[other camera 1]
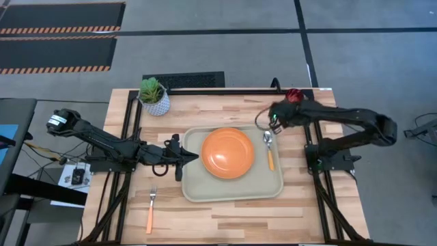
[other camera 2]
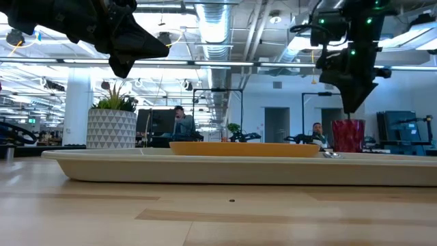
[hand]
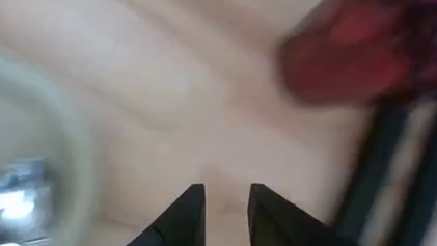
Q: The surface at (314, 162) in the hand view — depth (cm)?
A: 25.4 centimetres
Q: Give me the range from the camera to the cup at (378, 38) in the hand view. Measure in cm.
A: 17.5 centimetres
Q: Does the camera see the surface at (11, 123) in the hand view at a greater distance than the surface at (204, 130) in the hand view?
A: Nope
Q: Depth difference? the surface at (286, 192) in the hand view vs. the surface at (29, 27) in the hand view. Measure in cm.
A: 4.3 centimetres
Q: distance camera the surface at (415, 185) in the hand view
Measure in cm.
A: 26.2 centimetres
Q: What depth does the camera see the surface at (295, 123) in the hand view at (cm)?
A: 25.3 centimetres
